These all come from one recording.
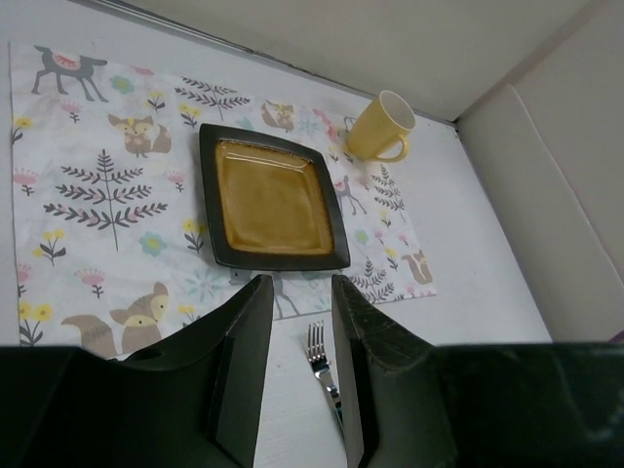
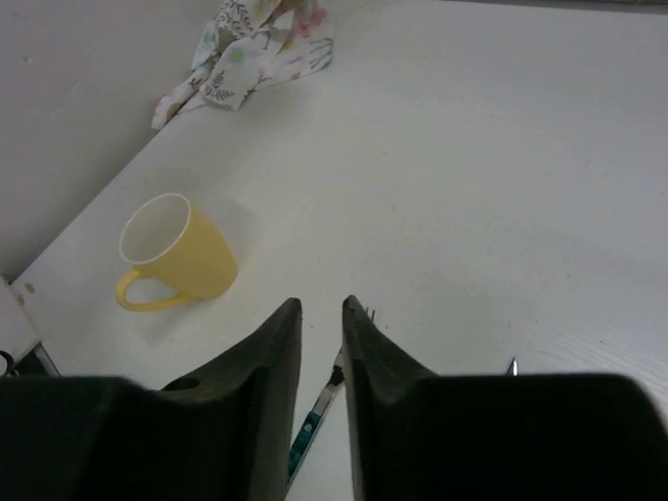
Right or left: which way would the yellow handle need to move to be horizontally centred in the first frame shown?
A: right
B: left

B

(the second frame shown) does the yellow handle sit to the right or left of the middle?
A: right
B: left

B

